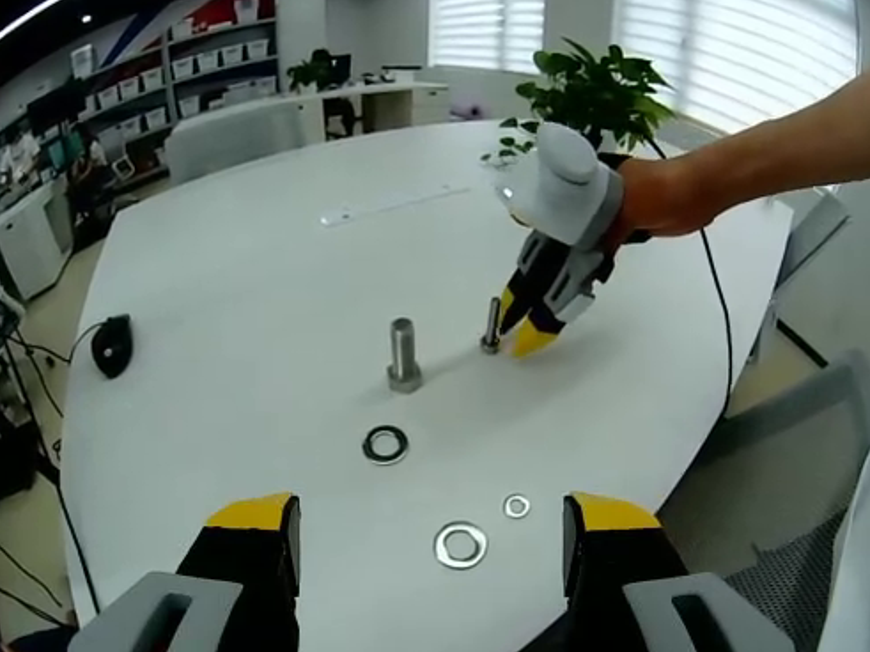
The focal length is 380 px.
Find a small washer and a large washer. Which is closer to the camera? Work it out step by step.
Small washer: at (516, 507), depth ~ 25.1 cm
Large washer: at (385, 442), depth ~ 29.5 cm
Comparison: 25.1 < 29.5
Answer: small washer
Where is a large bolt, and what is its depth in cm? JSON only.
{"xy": [404, 351], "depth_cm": 30.7}
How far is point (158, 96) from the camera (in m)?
3.13
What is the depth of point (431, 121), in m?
3.04
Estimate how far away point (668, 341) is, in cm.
38.1
